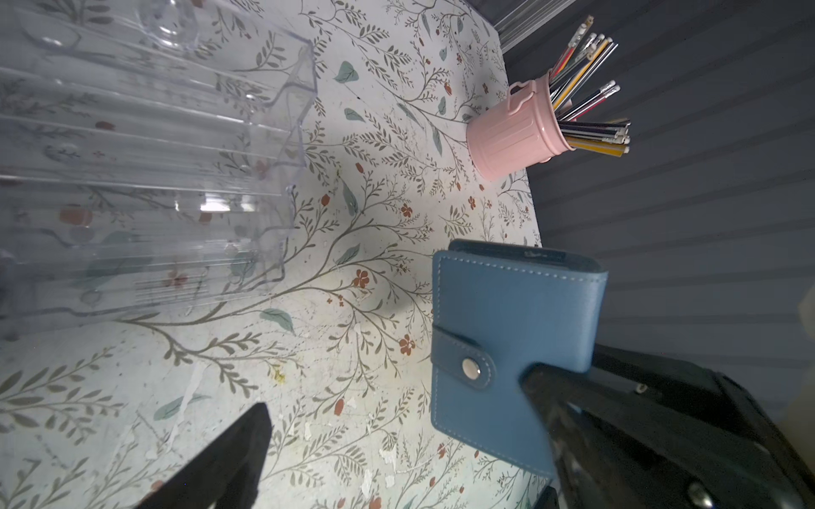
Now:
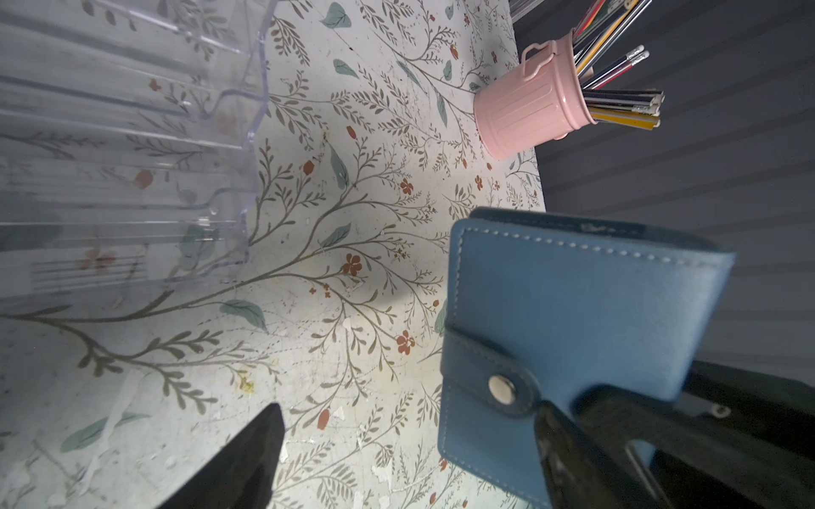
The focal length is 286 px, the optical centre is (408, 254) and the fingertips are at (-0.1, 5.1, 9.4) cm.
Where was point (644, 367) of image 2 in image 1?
[562, 350]
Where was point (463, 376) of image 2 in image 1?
[445, 361]
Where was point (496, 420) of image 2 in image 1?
[468, 393]
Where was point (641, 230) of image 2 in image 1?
[563, 256]
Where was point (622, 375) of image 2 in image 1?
[549, 356]
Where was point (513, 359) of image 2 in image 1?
[478, 346]
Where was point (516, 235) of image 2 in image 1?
[474, 262]
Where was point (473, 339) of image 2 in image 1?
[451, 334]
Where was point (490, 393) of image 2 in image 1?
[463, 372]
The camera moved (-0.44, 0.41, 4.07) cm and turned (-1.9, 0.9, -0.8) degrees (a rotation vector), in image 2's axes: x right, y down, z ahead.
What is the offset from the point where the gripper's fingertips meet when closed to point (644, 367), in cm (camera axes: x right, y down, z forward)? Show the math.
Same point in image 1: (562, 350)
Lens distortion: small
Corrected for the turn = (562, 350) rotated by (1.9, -0.9, 0.8) degrees = (553, 341)
Disparity in x = 553 - 644 = -91 px
Pixels from centre = 553 - 408 = 145 px
Depth = (focal length × move right - pixels from centre × move ahead) / disparity = (286 × (-0.44) - 145 × 4.07) / (-91) = (-125.84 - 590.15) / (-91) = -715.99 / (-91) = 7.9 cm
Right of the camera ≈ 6.5 cm
Down from the camera ≈ 2.9 cm
Offset = (right, down, depth) - fingertips = (6.5, 2.9, 7.9) - (-0.1, 5.1, 9.4) = (6.6, -2.2, -1.5) cm
If I closed now, would that point be between the fingertips? no
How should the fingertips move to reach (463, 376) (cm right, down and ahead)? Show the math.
Same point in image 1: (445, 361)
Lens distortion: small, but non-square pixels can throw off triangulation
Depth ≈ 10.5 cm
Right of the camera ≈ 2.0 cm
Down from the camera ≈ 4.2 cm
Offset = (right, down, depth) - fingertips = (2.0, 4.2, 10.5) - (-0.1, 5.1, 9.4) = (2.1, -0.9, 1.1) cm
If I closed now, would that point be between the fingertips? maybe
